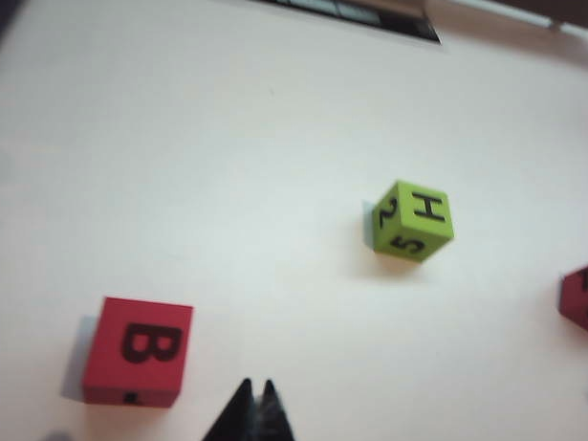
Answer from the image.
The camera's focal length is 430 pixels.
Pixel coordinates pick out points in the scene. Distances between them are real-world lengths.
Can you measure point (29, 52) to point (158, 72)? roughly 11.1 centimeters
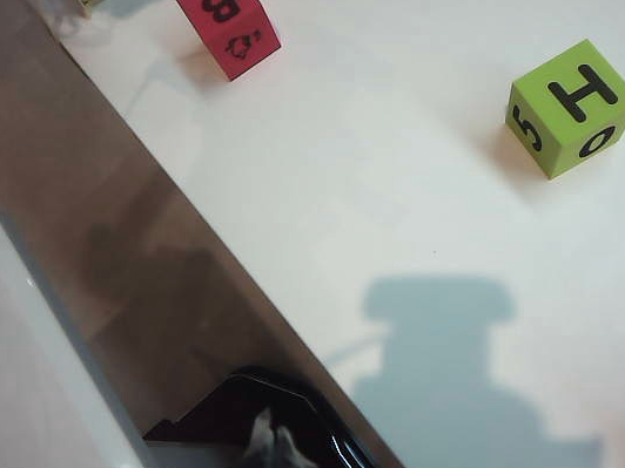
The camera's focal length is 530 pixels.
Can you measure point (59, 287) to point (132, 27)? roughly 99.9 centimeters
